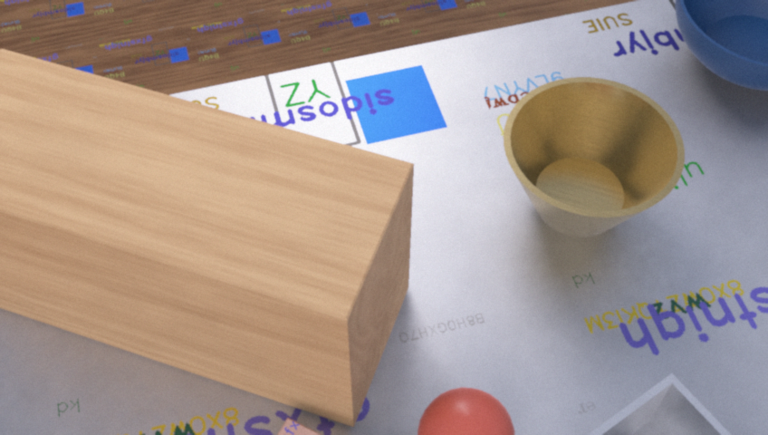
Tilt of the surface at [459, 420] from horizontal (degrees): 11
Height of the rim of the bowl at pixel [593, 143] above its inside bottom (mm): 41
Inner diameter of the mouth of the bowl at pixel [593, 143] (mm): 83
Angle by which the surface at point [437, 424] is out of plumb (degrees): 52
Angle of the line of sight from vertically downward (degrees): 35
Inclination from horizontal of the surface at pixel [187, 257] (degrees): 0
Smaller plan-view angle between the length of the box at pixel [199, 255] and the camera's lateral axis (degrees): 19
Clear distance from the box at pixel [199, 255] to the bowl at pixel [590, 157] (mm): 62
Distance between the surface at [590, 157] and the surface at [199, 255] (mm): 242
